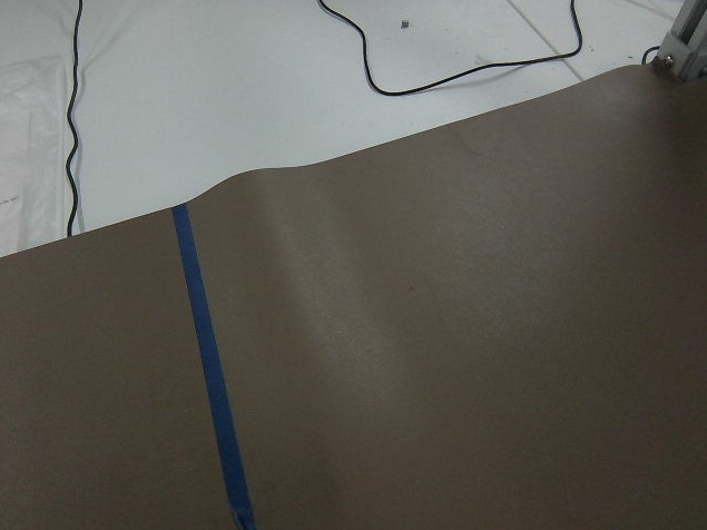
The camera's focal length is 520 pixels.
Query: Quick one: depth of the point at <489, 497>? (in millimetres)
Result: roughly 241 mm
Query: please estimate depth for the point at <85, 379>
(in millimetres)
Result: roughly 287 mm
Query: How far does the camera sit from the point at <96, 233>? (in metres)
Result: roughly 0.343 m
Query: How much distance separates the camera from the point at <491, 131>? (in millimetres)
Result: roughly 368 mm
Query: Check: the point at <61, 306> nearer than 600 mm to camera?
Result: yep
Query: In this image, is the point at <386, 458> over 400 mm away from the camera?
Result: nope
